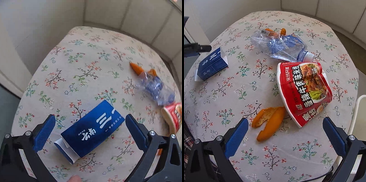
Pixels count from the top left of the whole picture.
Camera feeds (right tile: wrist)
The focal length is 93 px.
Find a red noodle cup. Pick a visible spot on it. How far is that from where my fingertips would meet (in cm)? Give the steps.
Where the fingertips would meet: pixel (286, 118), depth ~ 12.9 cm
Red noodle cup: pixel (302, 91), depth ~ 15.4 cm
Forward = object depth - fingertip depth = 15.4 - 12.9 = 2.5 cm
Right of the fingertips ~ 2.7 cm
Down from the fingertips ~ -3.9 cm
Distance = sqrt(forward**2 + right**2 + down**2) = sqrt(2.5**2 + 2.7**2 + (-3.9)**2) = 5.4 cm
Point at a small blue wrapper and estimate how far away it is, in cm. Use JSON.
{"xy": [212, 64], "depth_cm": 19.4}
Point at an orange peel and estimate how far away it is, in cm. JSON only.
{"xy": [269, 121], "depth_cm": 16.6}
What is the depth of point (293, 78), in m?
0.16
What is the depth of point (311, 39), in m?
0.26
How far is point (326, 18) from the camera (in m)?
0.60
